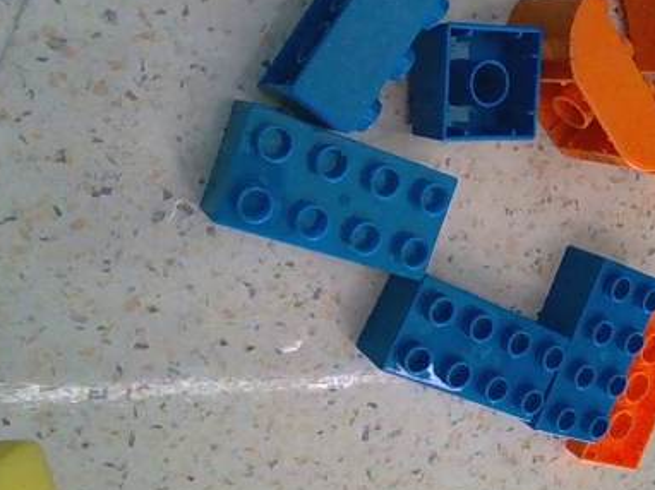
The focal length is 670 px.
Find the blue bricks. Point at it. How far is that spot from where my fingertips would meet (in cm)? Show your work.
Where the fingertips would meet: at (377, 482), depth: about 9.3 cm
Blue bricks: at (330, 187), depth: about 17.7 cm
Ahead = object depth - fingertip depth = 17.7 - 9.3 = 8.4 cm
Right of the fingertips: about -1.1 cm
Down from the fingertips: about -4.7 cm
Distance = sqrt(ahead^2 + right^2 + down^2) = sqrt(8.4^2 + (-1.1)^2 + (-4.7)^2) = 9.7 cm
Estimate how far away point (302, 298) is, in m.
0.202
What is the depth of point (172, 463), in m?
0.197
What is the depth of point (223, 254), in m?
0.189
